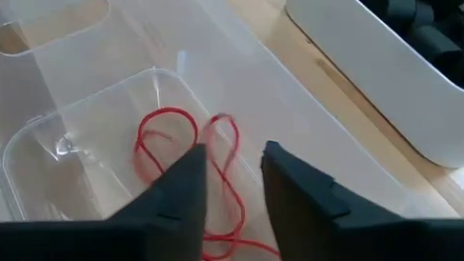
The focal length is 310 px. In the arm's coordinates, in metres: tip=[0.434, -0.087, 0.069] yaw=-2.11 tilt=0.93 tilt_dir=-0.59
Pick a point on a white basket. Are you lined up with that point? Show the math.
White basket: pixel (452, 121)
Going straight down, the gripper lands at: (219, 208)
Error right in the picture: about 0.127 m
Error up in the picture: about 0.041 m
Picture right, in the arm's axes = (cos(yaw), sin(yaw)) = (cos(-2.11), sin(-2.11)) = (-0.513, -0.858)
Picture up, in the arm's axes = (-sin(yaw), cos(yaw)) = (0.858, -0.513)
Move = error right * picture right + error up * picture up = 0.127 * (-0.513, -0.858) + 0.041 * (0.858, -0.513) = (-0.030, -0.130) m
New position = tip + move = (0.434, -0.087) + (-0.030, -0.130) = (0.404, -0.217) m
Length of the move = sqrt((-0.030)^2 + (-0.130)^2) = 0.133 m
Lined up (within 0.02 m)? 0.133 >= 0.02, so no
